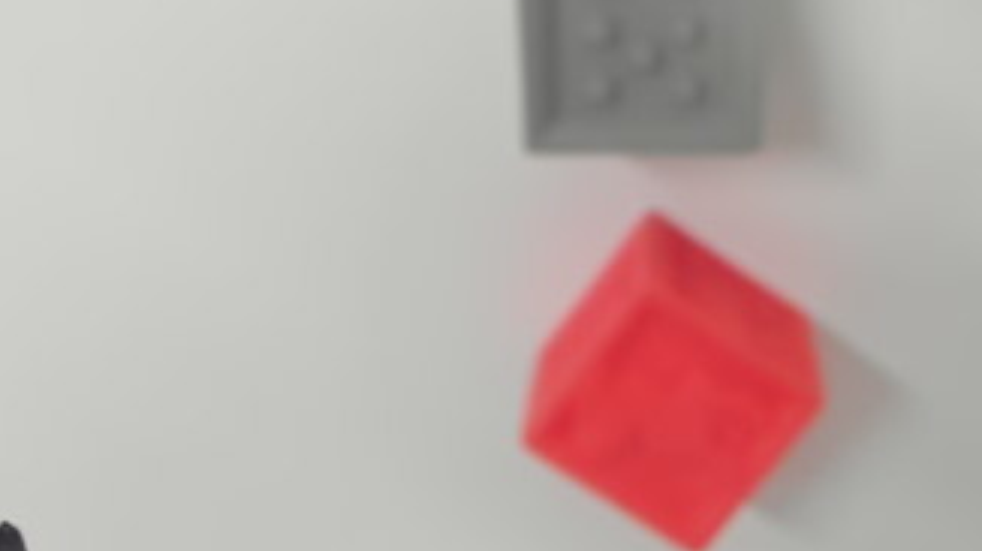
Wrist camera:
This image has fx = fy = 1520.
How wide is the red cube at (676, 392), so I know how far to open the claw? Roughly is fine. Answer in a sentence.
For the red cube at (676, 392), the width is 7 cm.

